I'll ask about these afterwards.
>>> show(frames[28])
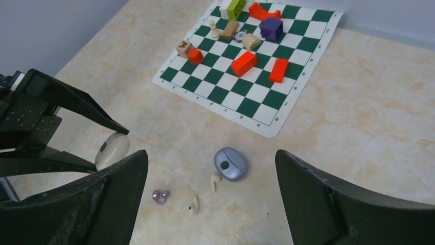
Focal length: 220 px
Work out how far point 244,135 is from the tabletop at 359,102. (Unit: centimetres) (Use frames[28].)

20.9 cm.

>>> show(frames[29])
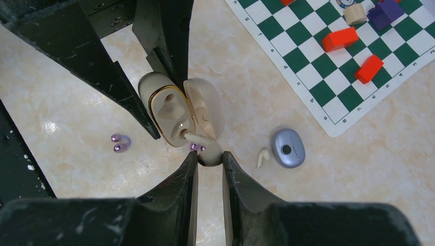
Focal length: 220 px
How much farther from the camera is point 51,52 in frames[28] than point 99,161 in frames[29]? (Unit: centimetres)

35.7 cm.

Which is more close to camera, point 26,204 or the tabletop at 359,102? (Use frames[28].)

Point 26,204.

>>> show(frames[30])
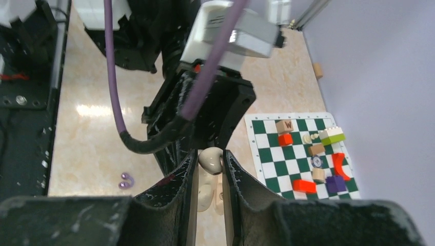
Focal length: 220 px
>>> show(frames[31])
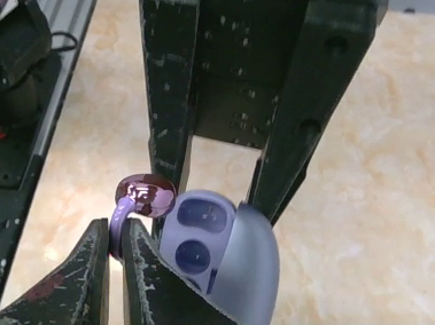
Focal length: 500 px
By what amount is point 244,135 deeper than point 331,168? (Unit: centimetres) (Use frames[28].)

6.6 cm.

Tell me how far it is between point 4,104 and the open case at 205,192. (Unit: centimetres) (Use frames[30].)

40.6 cm.

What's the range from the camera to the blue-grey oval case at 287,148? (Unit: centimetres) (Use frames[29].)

34.1 cm.

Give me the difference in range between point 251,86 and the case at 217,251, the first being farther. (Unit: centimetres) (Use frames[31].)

3.0 cm.

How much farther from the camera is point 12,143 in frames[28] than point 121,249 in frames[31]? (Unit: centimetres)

9.1 cm.

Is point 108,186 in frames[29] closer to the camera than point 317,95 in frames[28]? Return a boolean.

True

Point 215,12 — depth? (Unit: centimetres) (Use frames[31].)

17.9 cm.

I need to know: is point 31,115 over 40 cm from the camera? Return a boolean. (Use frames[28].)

False

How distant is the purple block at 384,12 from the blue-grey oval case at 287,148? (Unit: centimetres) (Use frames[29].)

30.4 cm.

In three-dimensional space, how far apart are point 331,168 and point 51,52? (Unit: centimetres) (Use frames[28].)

84.4 cm.

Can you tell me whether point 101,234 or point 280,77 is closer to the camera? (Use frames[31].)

Point 101,234.

